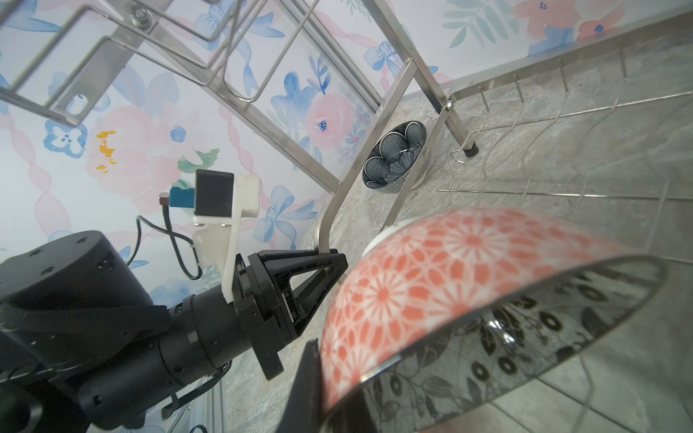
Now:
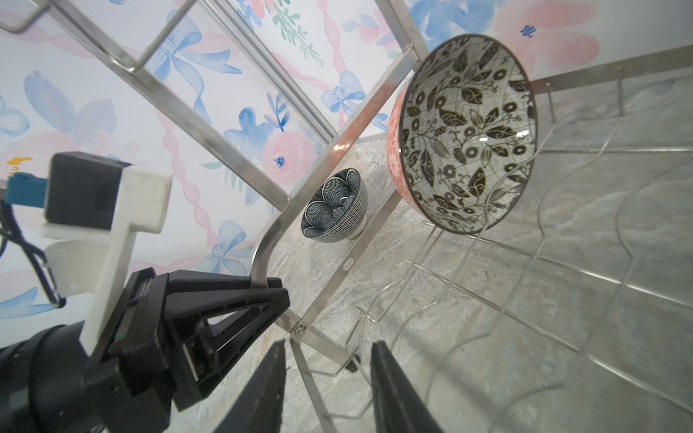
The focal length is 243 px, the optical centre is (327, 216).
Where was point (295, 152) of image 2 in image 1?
[336, 115]
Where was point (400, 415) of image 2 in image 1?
on the gripper
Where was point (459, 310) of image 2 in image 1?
hidden
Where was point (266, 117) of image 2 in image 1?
[309, 81]
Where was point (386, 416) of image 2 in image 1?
on the gripper
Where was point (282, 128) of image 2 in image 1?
[323, 91]
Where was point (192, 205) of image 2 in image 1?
[248, 171]
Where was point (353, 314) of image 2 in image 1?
hidden
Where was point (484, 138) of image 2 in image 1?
moved
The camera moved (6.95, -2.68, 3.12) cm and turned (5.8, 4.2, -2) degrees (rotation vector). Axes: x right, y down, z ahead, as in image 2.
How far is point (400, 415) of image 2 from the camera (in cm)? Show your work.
Match in image 1: it moves with the camera, so can't triangulate
Depth by eye ≈ 5.9 cm
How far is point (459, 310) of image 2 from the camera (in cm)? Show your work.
Match in image 1: hidden, so can't triangulate
Depth by eye ≈ 20.2 cm
